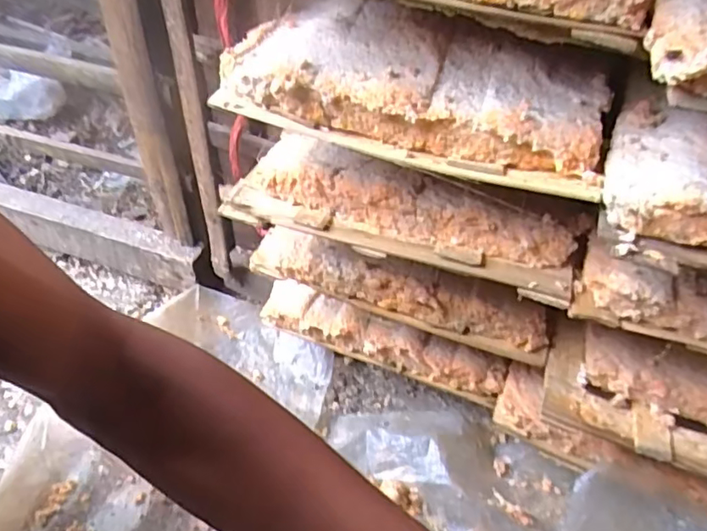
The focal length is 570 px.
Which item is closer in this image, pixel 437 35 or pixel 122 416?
pixel 122 416

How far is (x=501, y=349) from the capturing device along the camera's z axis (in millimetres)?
432

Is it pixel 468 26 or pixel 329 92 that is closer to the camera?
pixel 329 92

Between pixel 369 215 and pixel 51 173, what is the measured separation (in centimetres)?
60.5

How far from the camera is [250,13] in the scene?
16.55 inches

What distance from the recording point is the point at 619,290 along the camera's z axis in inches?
12.83

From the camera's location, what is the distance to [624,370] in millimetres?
393

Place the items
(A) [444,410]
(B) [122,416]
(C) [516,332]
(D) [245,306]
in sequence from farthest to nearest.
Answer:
(D) [245,306]
(A) [444,410]
(C) [516,332]
(B) [122,416]

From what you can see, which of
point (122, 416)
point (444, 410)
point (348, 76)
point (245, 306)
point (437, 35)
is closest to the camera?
point (122, 416)

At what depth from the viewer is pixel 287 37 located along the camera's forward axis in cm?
36.2

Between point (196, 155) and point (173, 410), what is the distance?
0.26 meters

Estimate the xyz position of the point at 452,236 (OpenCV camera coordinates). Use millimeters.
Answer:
(64, -19, 367)

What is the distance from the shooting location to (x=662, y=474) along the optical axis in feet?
1.35

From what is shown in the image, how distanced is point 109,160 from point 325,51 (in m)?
0.31

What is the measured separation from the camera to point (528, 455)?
0.52 metres

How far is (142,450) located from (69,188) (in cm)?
59.4

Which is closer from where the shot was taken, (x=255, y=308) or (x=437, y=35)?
(x=437, y=35)

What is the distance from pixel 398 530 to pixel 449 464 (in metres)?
0.22

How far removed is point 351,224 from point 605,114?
0.560 ft

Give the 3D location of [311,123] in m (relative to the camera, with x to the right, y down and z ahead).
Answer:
(-0.024, -0.083, 0.329)

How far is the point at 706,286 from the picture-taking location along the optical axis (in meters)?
0.33

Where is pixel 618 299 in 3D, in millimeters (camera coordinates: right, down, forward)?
(155, 20, 332)

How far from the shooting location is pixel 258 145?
485 millimetres
